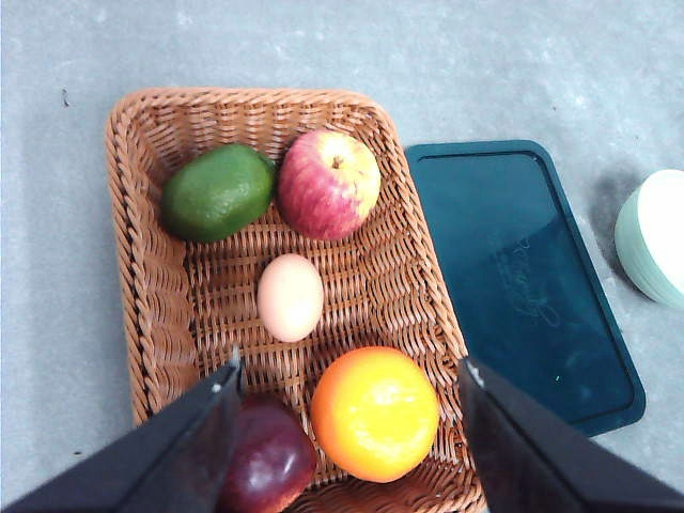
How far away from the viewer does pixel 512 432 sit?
0.09m

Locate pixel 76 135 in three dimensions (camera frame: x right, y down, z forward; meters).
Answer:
(-0.205, -0.089, 0.359)

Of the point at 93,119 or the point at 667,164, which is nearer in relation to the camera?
the point at 93,119

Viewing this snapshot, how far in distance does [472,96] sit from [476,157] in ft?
0.25

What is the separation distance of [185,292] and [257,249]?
0.194 feet

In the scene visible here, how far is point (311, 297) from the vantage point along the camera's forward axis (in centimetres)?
31.5

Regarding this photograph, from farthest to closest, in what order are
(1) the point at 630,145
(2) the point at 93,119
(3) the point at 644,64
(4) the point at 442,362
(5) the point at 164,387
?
(3) the point at 644,64 → (1) the point at 630,145 → (2) the point at 93,119 → (4) the point at 442,362 → (5) the point at 164,387

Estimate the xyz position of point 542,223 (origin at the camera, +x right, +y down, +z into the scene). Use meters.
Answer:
(0.176, -0.030, 0.460)

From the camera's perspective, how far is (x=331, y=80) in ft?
1.48

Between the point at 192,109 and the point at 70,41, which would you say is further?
the point at 70,41

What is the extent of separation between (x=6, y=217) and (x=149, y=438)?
313mm

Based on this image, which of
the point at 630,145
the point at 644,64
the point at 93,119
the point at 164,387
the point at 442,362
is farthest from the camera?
the point at 644,64

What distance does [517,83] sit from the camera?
1.732ft

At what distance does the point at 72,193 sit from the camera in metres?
0.34

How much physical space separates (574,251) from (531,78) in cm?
20.7

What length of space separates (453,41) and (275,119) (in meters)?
0.27

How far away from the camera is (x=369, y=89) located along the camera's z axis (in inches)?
18.14

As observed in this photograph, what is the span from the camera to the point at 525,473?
0.286ft

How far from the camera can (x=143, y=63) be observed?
39.8 centimetres

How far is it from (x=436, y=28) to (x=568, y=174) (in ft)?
0.68

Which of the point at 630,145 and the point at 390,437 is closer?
the point at 390,437

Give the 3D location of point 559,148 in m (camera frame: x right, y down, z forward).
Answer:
(0.213, -0.113, 0.510)

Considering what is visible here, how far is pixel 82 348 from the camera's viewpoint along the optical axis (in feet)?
1.01
